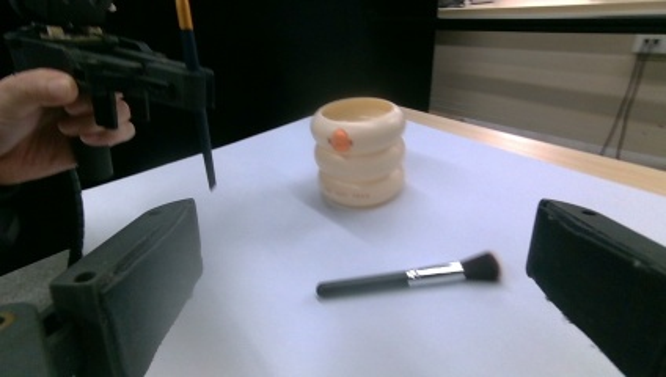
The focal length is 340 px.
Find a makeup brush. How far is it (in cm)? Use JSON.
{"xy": [479, 267], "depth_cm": 27.1}
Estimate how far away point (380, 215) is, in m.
0.364
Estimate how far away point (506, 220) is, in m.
0.336
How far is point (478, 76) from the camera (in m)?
1.593
